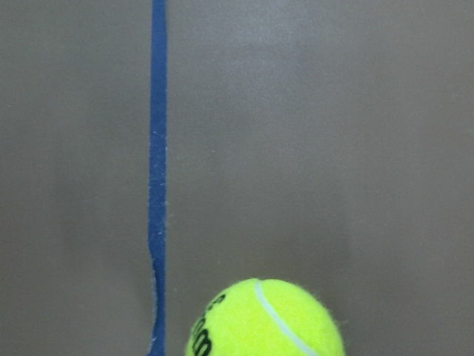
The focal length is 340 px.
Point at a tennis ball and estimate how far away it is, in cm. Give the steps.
Position in the image: (269, 317)
Edges: (200, 317), (330, 317)
Size in the image = 330 - 200 = 130 px
Actual size ≈ 6.1 cm
Depth = focal length · actual size / size in the image = 340 · 6.1 / 130 = 16.0 cm
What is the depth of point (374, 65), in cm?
22.2
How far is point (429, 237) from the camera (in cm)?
20.3
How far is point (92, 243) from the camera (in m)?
0.194
